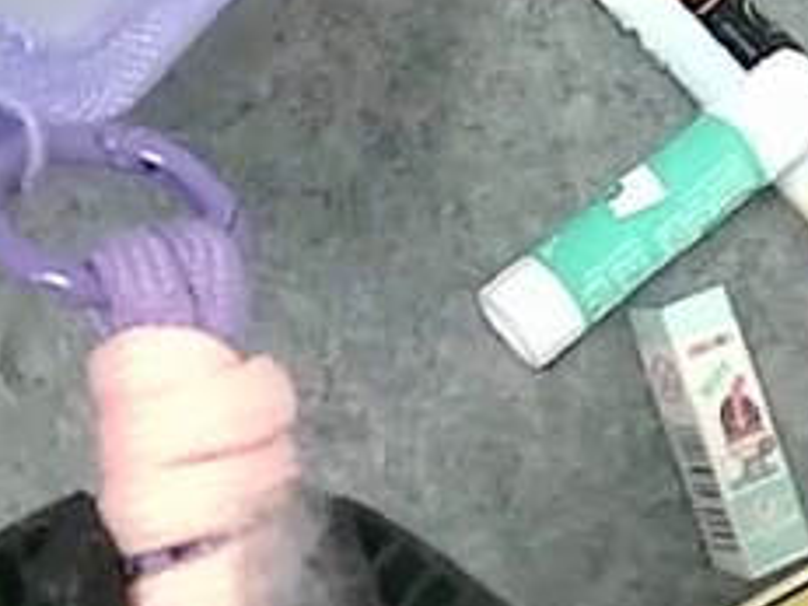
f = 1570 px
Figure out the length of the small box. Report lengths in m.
0.058 m
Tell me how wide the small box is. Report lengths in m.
0.021 m
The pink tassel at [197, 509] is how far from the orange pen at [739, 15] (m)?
0.243 m
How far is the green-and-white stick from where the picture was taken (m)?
0.309 m
